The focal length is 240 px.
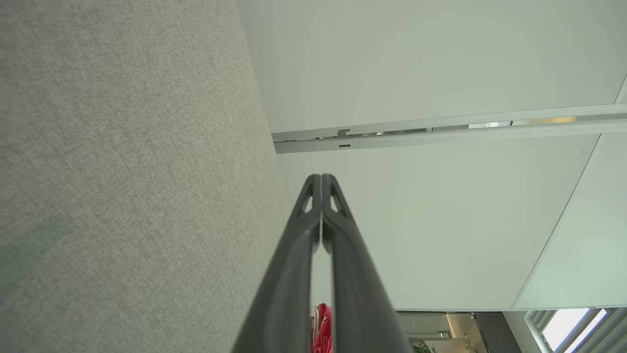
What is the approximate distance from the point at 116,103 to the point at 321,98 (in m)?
0.578

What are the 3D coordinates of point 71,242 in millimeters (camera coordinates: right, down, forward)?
(-133, 42, 122)

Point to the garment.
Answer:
(323, 331)

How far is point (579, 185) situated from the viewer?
75.4 cm

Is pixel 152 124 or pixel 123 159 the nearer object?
pixel 123 159

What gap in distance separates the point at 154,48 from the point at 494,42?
0.726 meters

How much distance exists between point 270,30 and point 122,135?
561mm

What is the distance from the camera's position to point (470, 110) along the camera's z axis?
2.190 ft

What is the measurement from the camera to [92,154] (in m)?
0.135

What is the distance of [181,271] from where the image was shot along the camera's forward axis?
19.4cm

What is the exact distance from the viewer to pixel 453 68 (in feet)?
2.017

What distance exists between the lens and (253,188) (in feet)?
1.081

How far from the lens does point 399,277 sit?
108.2cm

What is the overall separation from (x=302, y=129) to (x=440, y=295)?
106.2 cm

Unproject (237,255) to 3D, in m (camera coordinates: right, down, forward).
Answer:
(-0.090, 0.104, 0.274)

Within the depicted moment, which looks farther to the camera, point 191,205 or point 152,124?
point 191,205

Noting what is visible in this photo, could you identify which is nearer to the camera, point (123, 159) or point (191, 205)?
point (123, 159)

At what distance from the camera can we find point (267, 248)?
14.13 inches
